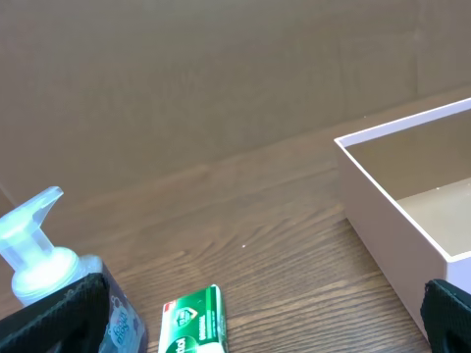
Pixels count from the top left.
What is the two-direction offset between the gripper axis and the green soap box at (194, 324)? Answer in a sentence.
The planar move that aligns the end effector with the green soap box is 0.062 m left and 0.157 m down.
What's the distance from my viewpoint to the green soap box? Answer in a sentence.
The green soap box has a depth from the camera of 0.268 m.
